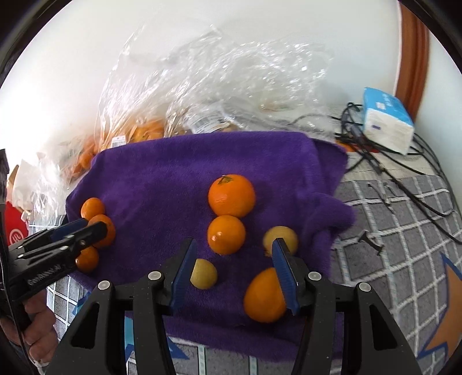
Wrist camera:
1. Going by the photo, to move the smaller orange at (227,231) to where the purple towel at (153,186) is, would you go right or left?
left
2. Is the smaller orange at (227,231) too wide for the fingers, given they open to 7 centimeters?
no
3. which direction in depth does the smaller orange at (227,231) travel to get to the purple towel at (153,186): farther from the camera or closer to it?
farther
